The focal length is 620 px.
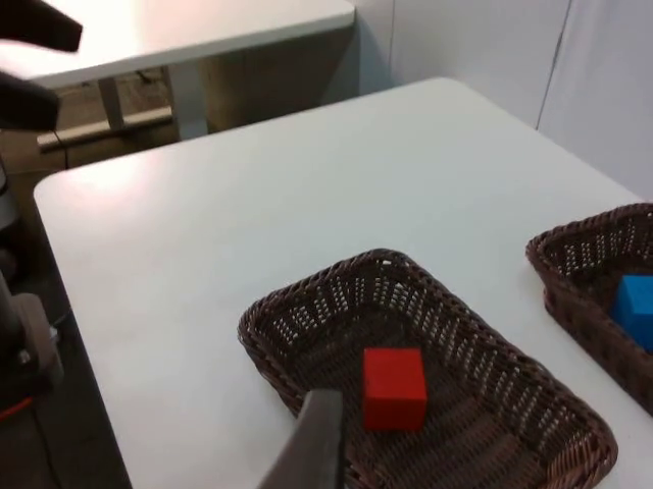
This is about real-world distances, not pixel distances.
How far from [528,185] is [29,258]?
1526 mm

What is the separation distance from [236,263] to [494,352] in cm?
30.6

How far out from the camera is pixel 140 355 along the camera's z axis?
0.60 meters

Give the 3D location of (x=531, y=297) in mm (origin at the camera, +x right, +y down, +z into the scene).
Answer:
(222, 39, 674)

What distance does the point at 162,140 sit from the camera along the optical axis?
2.37 metres

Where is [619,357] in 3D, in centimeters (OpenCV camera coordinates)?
(26.2, 8.5, 55.9)

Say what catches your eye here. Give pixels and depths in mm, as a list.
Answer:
- red cube [393,386]: 506 mm
- blue cube [635,309]: 569 mm

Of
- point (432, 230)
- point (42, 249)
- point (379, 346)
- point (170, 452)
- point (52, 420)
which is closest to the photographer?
point (170, 452)

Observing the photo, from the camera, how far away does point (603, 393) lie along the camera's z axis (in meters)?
0.58

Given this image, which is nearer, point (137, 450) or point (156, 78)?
point (137, 450)

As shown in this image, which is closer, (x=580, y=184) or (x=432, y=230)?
(x=432, y=230)

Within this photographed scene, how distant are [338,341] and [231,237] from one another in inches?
8.33

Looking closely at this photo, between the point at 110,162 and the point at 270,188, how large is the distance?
0.750 ft

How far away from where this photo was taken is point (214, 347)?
60.9 cm

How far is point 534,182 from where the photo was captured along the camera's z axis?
842mm

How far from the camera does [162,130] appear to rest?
7.954ft

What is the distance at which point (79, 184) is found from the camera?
815 mm

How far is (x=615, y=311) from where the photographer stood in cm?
61.5
